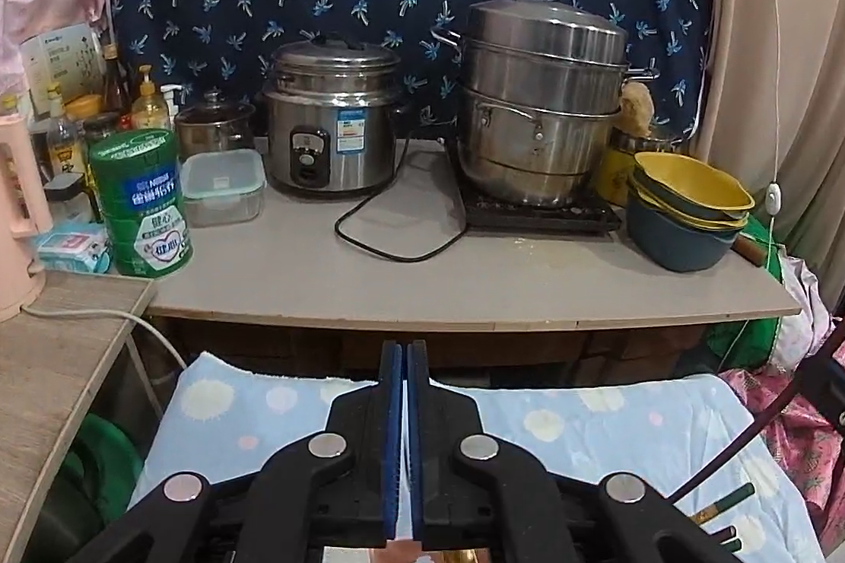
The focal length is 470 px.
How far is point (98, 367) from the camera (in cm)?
40.6
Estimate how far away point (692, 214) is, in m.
0.625
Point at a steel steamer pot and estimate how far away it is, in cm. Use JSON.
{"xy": [544, 68], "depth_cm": 63.5}
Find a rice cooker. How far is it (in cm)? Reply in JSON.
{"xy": [333, 93], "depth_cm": 73.8}
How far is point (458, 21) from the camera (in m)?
0.934
